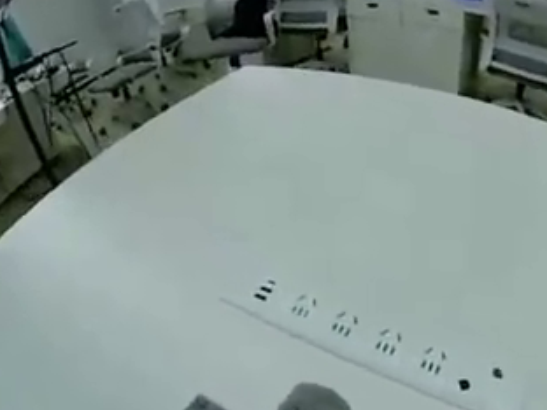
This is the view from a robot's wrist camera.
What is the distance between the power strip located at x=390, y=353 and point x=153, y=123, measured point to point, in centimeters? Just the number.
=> 65.3
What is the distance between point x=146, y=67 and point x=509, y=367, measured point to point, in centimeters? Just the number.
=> 307.4
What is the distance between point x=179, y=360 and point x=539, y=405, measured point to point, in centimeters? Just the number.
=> 31.8
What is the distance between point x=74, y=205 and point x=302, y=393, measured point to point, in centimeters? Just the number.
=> 54.8
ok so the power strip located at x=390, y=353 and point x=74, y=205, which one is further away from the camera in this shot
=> point x=74, y=205
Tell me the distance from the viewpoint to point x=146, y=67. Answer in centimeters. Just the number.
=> 276.0
